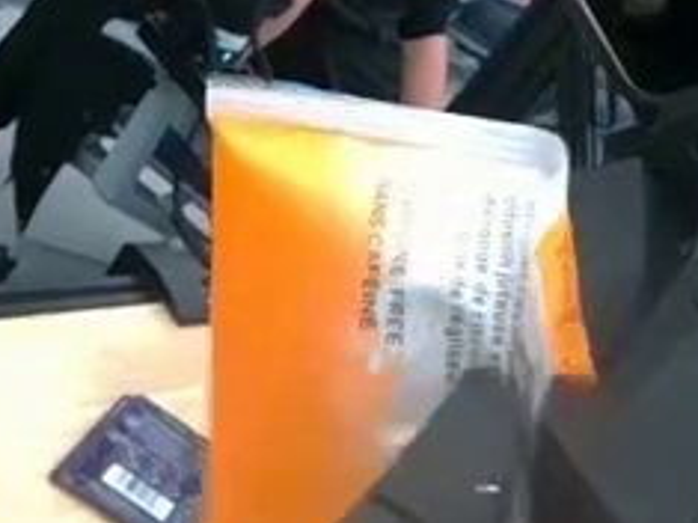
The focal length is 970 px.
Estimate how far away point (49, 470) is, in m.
0.391
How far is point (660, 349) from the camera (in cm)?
12.7
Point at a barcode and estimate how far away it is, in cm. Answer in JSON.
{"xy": [120, 479], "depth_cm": 40.5}
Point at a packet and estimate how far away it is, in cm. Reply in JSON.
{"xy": [396, 262], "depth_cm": 11.1}
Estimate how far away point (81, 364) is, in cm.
45.0
